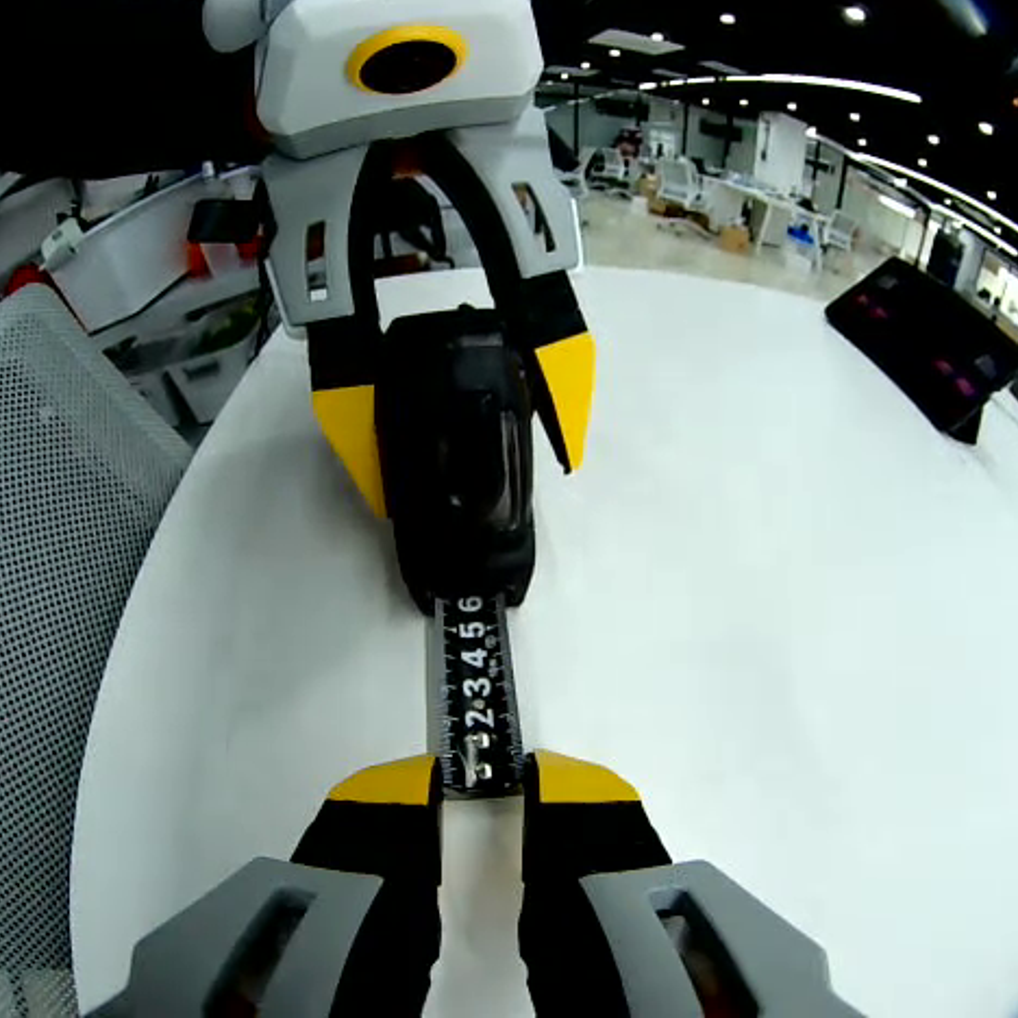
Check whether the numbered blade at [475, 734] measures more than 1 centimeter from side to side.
Yes
